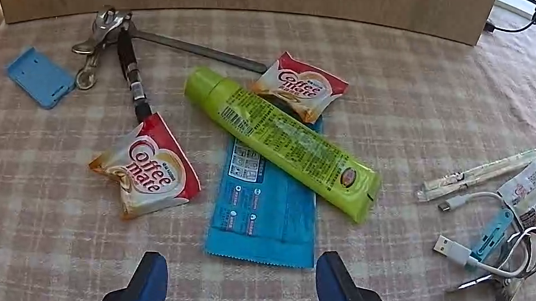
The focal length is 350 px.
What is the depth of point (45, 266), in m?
0.190
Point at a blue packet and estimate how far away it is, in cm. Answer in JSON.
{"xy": [264, 214], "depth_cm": 21.6}
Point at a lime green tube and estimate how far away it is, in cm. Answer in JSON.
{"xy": [252, 120], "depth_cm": 23.2}
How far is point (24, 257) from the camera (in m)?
0.191
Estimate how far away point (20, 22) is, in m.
0.295
